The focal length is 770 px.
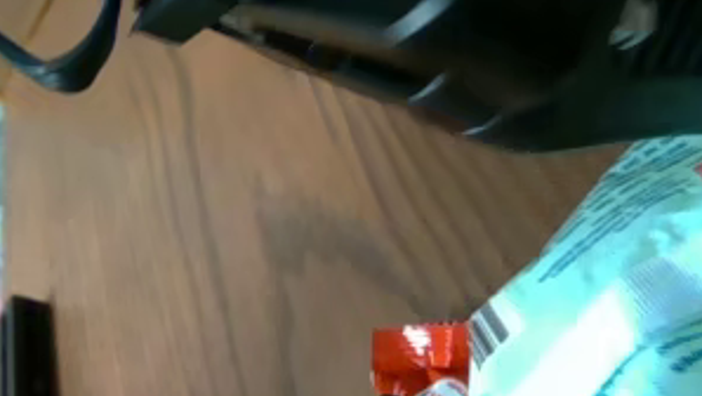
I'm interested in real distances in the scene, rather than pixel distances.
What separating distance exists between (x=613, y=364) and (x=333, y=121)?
15.6cm

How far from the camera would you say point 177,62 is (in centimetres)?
40.2

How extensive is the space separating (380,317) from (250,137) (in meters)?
0.121

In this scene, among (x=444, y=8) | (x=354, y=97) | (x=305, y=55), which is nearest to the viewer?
(x=444, y=8)

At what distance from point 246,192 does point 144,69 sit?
0.567ft

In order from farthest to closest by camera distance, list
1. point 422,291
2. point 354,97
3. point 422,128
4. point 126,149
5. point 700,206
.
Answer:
point 126,149 → point 354,97 → point 422,128 → point 422,291 → point 700,206

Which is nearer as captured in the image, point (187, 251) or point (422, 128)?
point (422, 128)

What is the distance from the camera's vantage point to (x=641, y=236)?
0.456 ft

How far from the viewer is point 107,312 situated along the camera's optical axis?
364 millimetres

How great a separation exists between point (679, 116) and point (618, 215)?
3.7cm

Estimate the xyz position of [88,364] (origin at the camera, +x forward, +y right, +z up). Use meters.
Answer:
(0.361, -0.124, -0.079)

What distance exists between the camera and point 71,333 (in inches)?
15.30

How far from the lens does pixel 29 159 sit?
56.6cm

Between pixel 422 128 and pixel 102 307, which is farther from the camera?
pixel 102 307

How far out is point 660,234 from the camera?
137 millimetres

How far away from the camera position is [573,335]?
0.466 ft

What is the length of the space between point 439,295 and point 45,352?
10.77 inches

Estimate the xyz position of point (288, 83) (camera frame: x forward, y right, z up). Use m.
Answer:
(0.304, -0.025, 0.046)

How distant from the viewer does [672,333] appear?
12.9 cm

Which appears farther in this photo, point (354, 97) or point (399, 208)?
point (354, 97)

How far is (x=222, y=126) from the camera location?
0.337 meters

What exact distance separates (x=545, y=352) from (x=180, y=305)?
0.197m

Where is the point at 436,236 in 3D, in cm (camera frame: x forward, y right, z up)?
(21.3, 2.4, -1.1)
